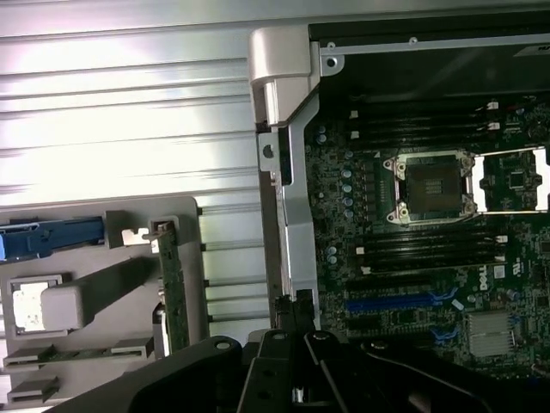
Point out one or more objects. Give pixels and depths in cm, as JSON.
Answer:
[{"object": "gpu", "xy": [174, 292], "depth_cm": 31.2}, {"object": "holder", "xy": [186, 215], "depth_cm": 36.5}]

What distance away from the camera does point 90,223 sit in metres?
0.306

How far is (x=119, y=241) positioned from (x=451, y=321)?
359mm

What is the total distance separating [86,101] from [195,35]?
13.9 cm

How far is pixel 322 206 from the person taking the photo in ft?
1.155

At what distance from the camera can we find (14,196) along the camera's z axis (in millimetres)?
367

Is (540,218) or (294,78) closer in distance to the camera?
(294,78)

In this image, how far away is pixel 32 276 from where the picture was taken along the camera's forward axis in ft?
1.177

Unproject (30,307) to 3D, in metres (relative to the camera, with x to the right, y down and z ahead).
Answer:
(-0.253, 0.101, 0.348)

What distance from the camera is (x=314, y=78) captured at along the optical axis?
0.203m

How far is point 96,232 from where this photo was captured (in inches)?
12.36

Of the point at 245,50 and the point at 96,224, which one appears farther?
the point at 245,50

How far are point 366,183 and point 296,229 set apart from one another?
0.554ft

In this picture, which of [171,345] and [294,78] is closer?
[294,78]

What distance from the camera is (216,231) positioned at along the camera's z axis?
0.371 meters

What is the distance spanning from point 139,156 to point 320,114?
0.655 feet

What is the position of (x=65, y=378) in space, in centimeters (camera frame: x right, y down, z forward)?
(-22.8, 18.3, 36.5)

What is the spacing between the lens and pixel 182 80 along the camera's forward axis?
0.365 m
